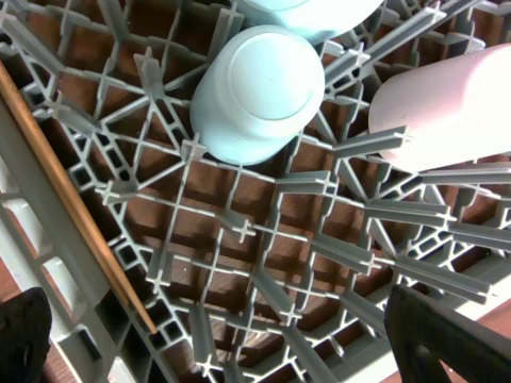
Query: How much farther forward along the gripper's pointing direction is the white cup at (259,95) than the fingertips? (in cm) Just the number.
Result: 10.2
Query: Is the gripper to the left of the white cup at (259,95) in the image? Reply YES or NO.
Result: YES
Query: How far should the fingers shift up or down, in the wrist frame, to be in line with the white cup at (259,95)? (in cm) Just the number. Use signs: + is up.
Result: 4.3
